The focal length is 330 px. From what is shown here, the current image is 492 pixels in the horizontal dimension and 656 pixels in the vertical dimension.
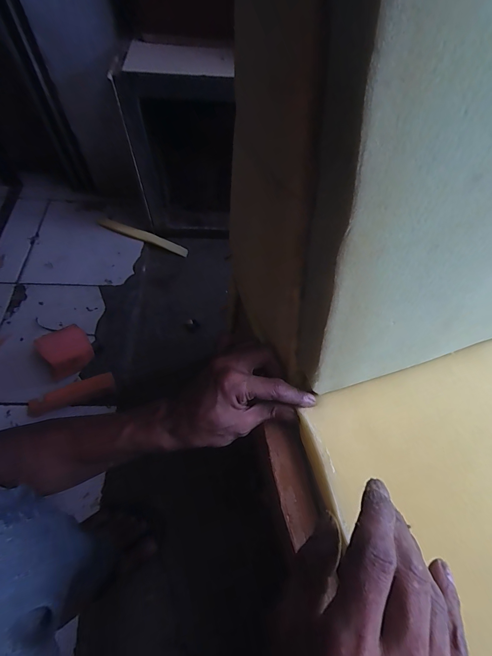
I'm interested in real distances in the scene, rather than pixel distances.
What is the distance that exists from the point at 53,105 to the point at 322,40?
0.915 meters

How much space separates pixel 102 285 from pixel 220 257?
305 millimetres

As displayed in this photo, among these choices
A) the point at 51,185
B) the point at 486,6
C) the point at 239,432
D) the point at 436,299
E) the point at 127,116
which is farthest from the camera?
the point at 51,185

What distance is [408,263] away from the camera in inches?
9.28

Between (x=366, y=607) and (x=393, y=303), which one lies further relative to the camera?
(x=393, y=303)

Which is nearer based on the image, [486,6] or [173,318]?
[486,6]

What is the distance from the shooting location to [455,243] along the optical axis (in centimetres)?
23.6

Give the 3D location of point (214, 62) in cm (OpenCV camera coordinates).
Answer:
(-5.6, -46.5, 57.1)

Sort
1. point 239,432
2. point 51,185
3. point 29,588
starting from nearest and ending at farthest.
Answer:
point 29,588, point 239,432, point 51,185

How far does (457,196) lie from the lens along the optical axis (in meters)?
0.207

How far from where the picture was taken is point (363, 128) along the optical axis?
16.3 cm

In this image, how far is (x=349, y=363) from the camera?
11.93 inches

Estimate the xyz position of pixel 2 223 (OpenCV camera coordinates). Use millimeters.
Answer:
(-646, -278, 865)

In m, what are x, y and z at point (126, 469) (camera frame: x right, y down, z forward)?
(-0.229, 0.270, 0.624)

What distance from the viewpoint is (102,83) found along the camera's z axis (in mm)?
676

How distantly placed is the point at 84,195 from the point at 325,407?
3.035ft

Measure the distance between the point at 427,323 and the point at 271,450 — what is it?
189 millimetres

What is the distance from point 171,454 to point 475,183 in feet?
2.073

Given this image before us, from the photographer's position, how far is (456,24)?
5.70 inches

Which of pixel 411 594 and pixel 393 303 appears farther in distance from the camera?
pixel 393 303

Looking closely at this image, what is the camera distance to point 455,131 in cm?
17.8

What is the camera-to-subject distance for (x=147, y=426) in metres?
0.319

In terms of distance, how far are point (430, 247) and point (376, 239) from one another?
0.051 meters
